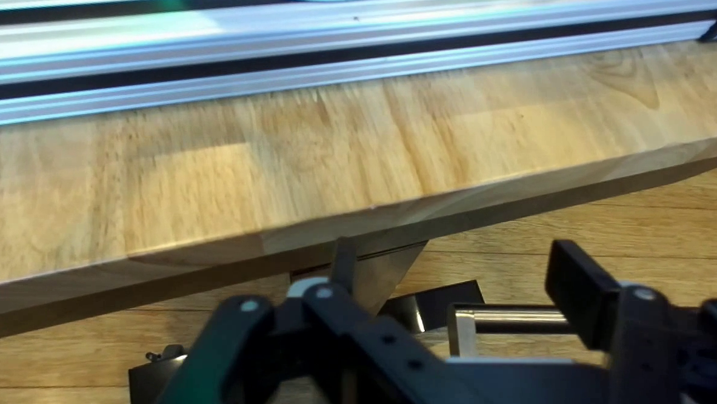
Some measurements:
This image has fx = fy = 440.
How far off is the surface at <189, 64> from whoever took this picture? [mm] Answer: roughly 180 millimetres
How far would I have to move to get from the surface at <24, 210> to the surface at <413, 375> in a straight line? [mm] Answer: roughly 165 millimetres
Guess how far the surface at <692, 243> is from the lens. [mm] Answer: roughly 1066 millimetres
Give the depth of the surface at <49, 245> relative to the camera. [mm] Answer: roughly 166 millimetres
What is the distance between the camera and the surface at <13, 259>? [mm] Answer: roughly 163 millimetres
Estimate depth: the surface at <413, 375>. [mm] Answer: roughly 82 millimetres
